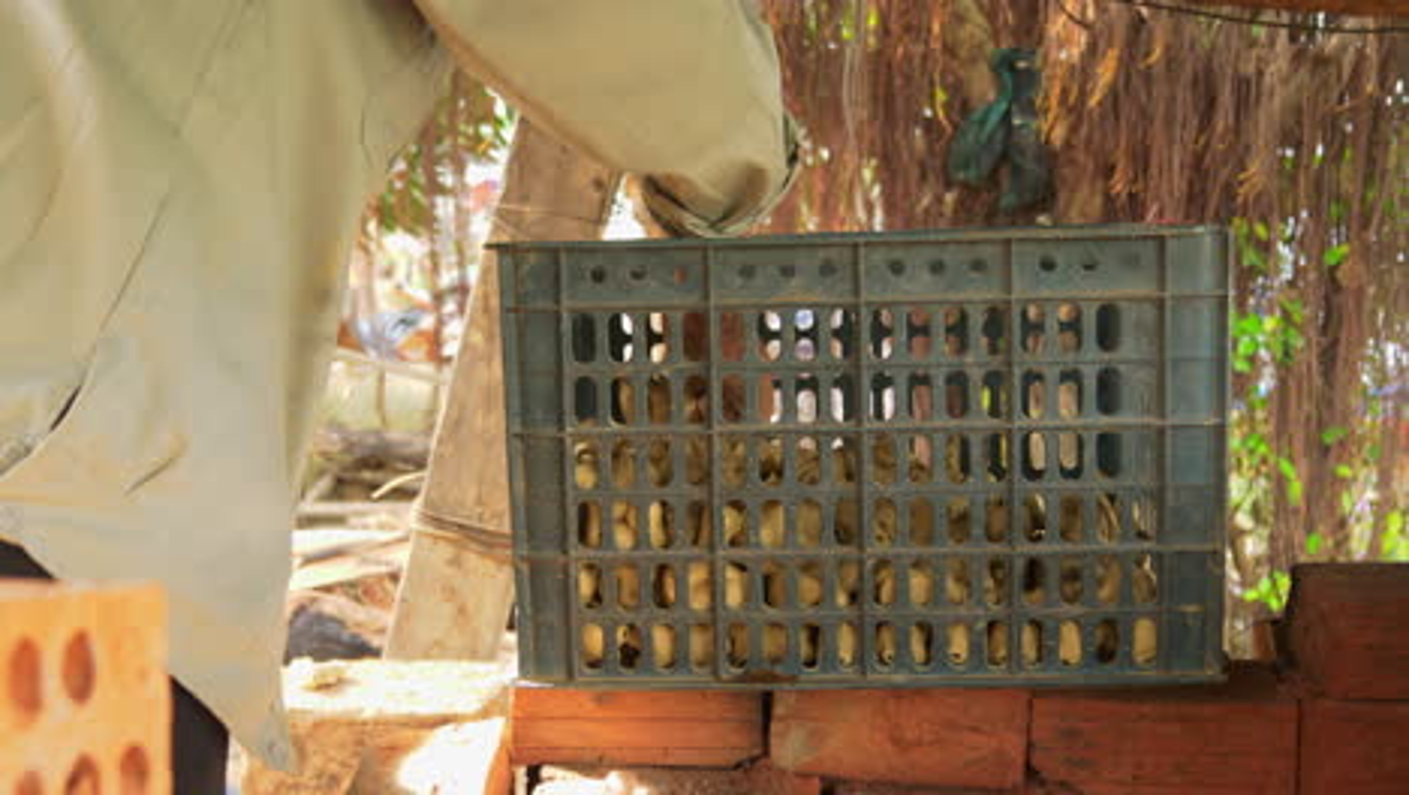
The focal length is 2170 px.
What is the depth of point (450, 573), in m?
2.598
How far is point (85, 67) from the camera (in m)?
1.357
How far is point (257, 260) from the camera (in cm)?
142.4
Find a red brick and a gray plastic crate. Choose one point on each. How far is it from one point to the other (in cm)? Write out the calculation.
Red brick: pixel (636, 727), depth ≈ 178.2 cm
Gray plastic crate: pixel (871, 456), depth ≈ 164.8 cm
Difference across the image ≈ 29.1 cm
Depth difference = 178.2 - 164.8 = 13.4 cm
Straight-line distance = √(difference across the image² + depth difference²) = √(29.1² + 13.4²) = 32.0 cm
